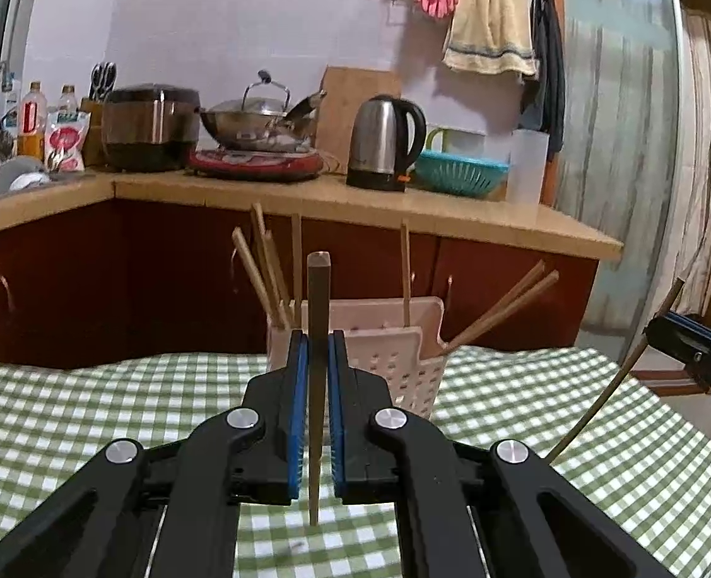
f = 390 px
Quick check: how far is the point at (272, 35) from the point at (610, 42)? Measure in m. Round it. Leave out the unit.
1.43
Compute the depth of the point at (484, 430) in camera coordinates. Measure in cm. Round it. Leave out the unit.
43
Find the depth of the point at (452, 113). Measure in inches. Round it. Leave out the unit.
45
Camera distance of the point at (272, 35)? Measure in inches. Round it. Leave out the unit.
43
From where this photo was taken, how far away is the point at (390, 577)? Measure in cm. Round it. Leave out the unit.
25
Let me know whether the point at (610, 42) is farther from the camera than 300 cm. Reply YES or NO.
NO
